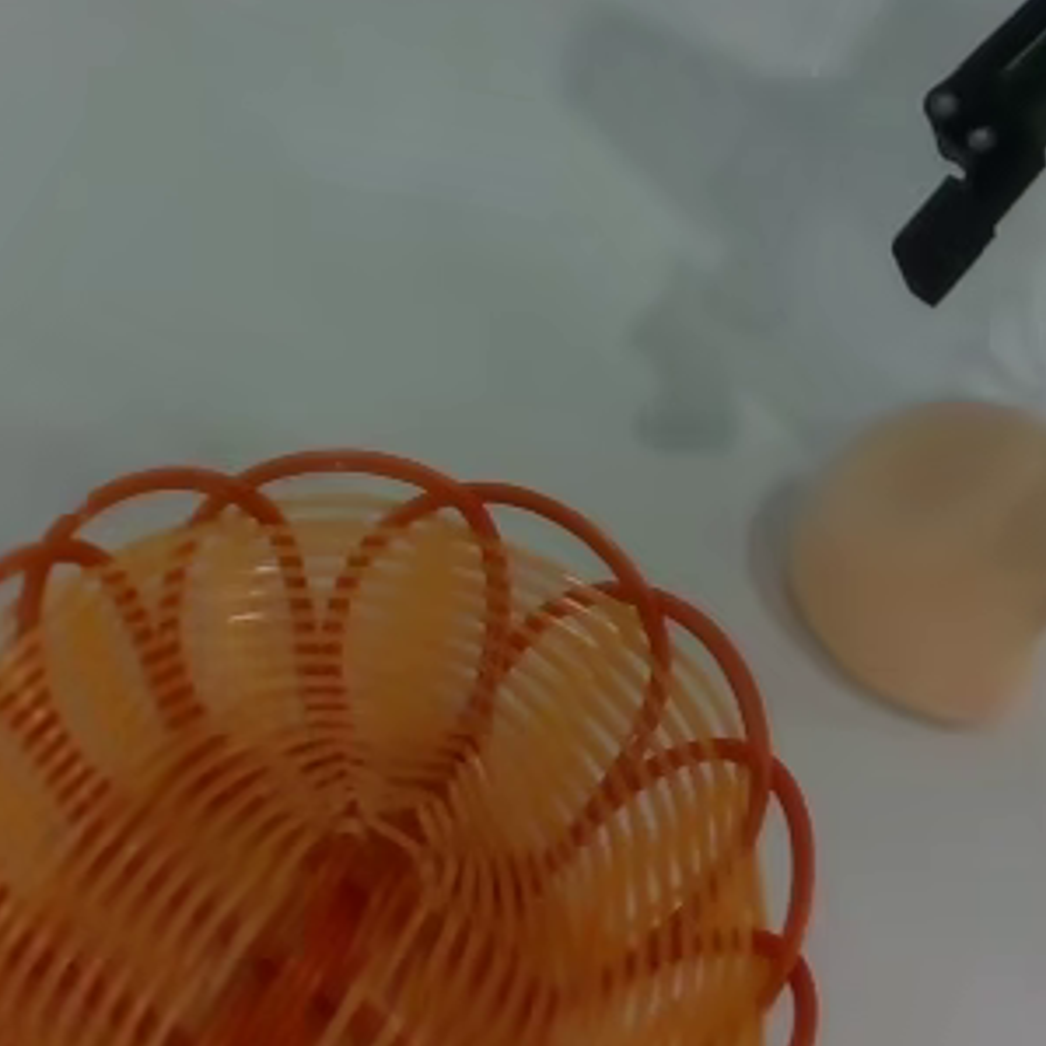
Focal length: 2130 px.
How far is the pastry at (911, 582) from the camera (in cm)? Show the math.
Real span ~ 6.0 cm
Edges: (859, 687), (1000, 405)
Apparent span = sqrt((1000 - 859)**2 + (687 - 405)**2) = 315 px
Depth = focal length * real span / apparent span = 2130 * 6.0 / 315 = 40.6 cm
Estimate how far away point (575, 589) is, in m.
0.348
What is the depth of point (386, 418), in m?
0.418
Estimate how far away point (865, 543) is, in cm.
40.3
